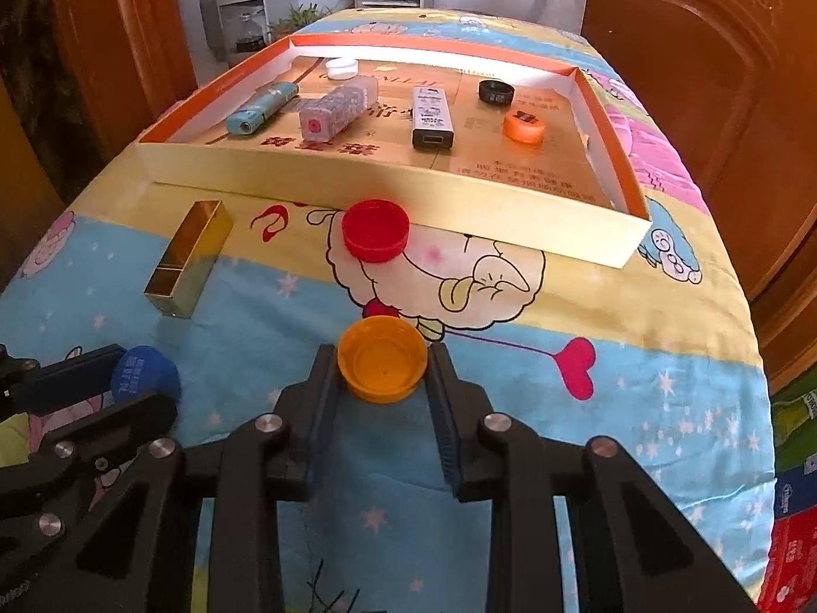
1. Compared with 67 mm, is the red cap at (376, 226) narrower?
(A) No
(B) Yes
(B) Yes
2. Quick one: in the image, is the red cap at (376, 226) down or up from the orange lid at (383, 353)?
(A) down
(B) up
(B) up
